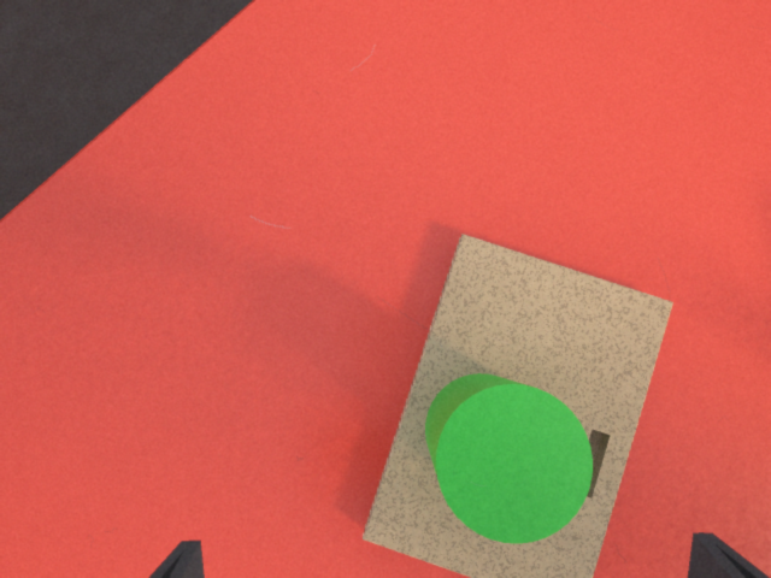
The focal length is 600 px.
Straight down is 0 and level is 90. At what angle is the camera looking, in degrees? 6 deg
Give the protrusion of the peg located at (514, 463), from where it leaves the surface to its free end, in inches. 2.2 in
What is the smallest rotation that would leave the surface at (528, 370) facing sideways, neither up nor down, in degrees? 90 deg
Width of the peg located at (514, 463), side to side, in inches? 1.4 in
